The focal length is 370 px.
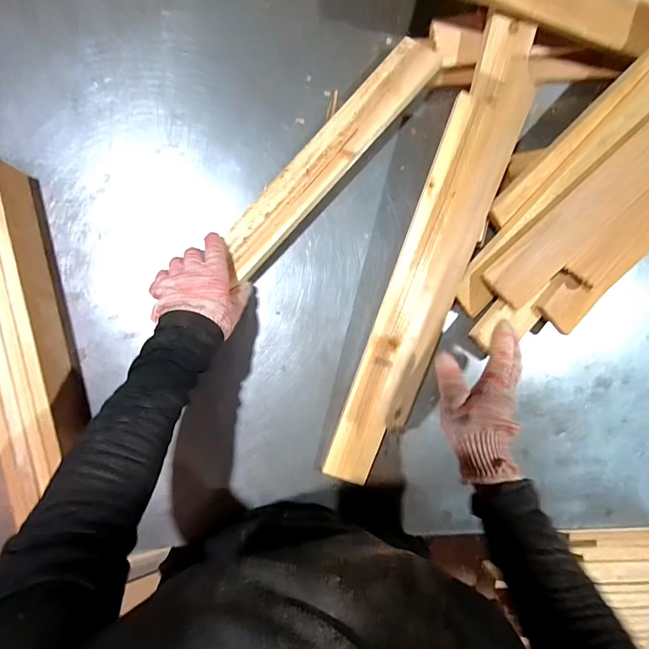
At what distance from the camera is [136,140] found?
1.562ft

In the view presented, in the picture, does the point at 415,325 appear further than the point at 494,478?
Yes

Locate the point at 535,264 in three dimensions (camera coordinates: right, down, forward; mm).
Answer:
(258, -73, 458)

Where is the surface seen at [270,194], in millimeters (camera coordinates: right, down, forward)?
(-68, -164, 474)

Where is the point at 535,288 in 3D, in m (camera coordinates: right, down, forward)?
(0.257, -0.044, 0.456)

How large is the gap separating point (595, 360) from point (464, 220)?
29.4cm

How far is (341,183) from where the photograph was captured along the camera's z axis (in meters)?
0.50

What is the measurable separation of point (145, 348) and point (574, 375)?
1.836ft

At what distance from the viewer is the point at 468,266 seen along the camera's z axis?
47.5 cm

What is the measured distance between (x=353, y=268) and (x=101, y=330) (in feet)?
1.11

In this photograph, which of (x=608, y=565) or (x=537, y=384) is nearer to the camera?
(x=537, y=384)

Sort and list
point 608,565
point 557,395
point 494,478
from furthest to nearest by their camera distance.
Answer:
point 608,565 → point 557,395 → point 494,478

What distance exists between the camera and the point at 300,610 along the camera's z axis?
0.624 feet

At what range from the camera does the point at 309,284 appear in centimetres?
49.9

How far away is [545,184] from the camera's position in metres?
0.47

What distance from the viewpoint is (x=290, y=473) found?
496 mm

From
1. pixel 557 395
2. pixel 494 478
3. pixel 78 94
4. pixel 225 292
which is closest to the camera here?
pixel 494 478

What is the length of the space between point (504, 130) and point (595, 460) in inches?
18.27

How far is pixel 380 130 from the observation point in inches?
18.52

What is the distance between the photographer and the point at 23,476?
0.42 m

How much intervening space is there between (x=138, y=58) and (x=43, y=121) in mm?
142

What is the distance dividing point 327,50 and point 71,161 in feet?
1.18
